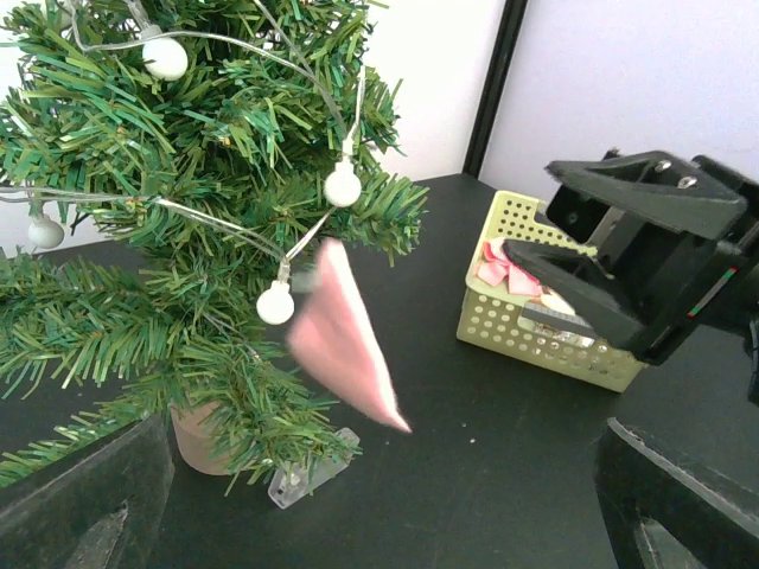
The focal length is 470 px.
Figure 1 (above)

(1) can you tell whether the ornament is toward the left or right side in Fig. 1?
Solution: Left.
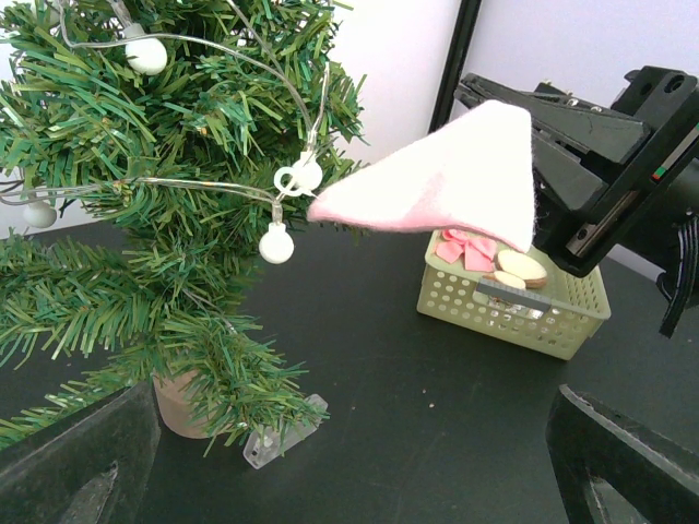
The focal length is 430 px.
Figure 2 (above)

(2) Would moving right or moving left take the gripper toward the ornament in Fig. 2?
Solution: Left.
